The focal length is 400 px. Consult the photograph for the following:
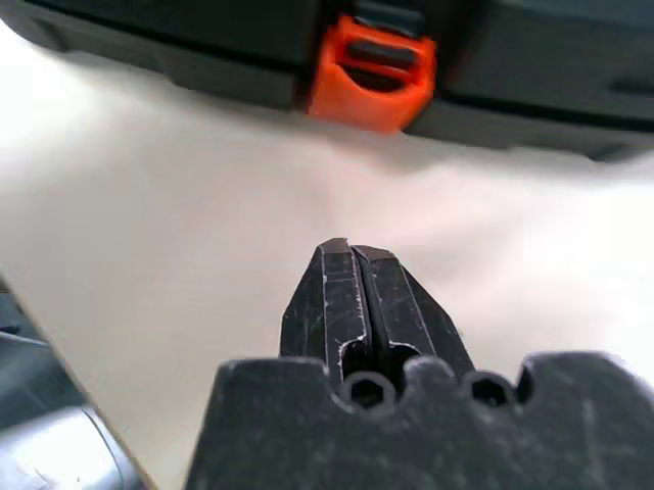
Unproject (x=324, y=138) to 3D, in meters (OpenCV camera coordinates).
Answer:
(0.000, -0.034, 0.131)

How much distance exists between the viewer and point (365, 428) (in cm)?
4.4

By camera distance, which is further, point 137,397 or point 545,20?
point 137,397

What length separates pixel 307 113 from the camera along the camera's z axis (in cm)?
13.2

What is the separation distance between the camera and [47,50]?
13.2 centimetres

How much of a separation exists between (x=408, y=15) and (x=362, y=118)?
3.1 centimetres

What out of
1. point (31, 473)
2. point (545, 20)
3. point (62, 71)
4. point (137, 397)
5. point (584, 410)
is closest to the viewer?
point (584, 410)

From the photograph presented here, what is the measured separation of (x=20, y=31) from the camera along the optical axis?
5.03 inches

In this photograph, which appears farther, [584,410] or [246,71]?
[246,71]

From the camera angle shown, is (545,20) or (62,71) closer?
(545,20)

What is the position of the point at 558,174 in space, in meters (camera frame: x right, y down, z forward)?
(0.079, -0.024, 0.136)

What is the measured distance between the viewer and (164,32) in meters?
0.105

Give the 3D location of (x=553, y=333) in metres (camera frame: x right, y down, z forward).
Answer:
(0.068, 0.027, 0.120)

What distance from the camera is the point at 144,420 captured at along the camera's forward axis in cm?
10.6

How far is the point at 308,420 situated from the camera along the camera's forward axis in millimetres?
45

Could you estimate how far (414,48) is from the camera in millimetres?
102

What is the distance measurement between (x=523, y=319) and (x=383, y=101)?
2.97 inches

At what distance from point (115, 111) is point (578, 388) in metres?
0.139

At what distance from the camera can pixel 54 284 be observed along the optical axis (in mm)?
113

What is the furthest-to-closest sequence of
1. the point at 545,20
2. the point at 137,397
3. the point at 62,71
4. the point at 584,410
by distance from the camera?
the point at 62,71 > the point at 137,397 > the point at 545,20 > the point at 584,410

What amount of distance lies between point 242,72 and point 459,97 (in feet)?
0.201

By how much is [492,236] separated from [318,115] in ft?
0.220
